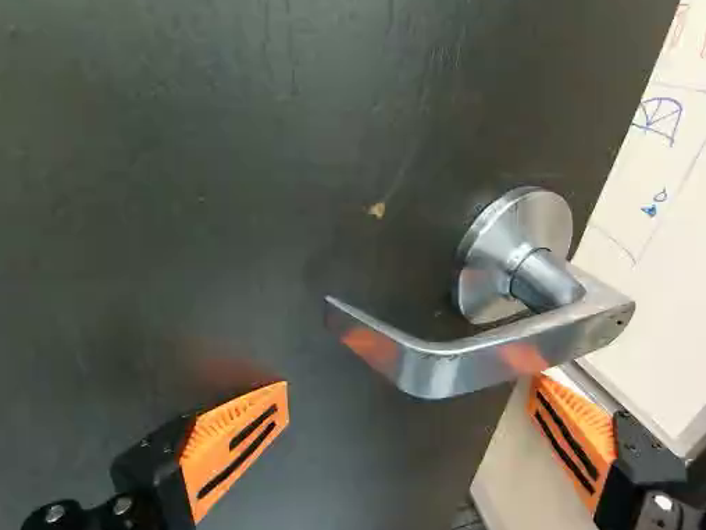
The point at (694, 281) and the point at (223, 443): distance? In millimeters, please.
They're about 578 mm apart.
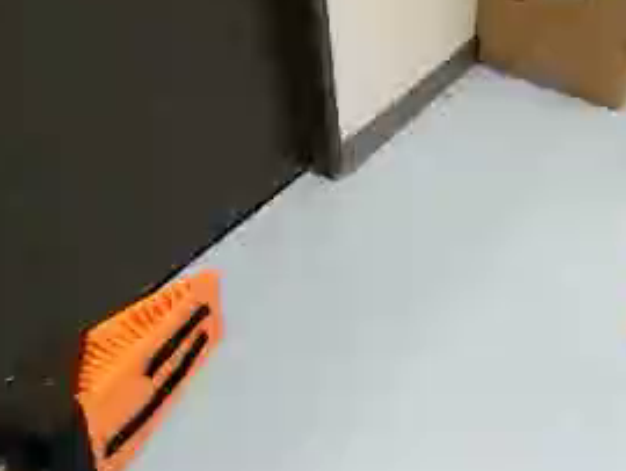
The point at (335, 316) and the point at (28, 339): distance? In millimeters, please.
They're about 480 mm apart.
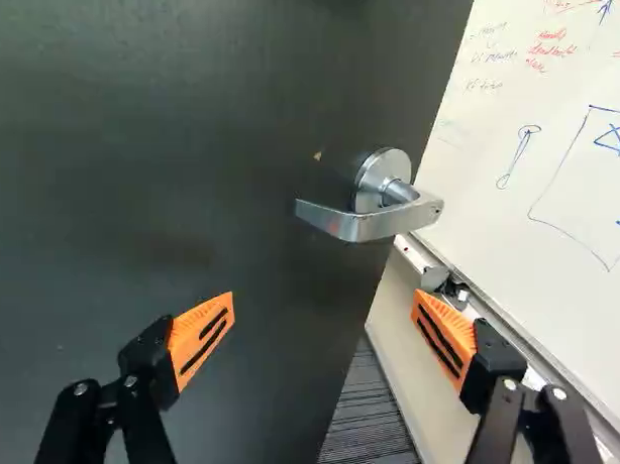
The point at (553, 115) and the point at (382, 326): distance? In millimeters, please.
They're about 1038 mm apart.
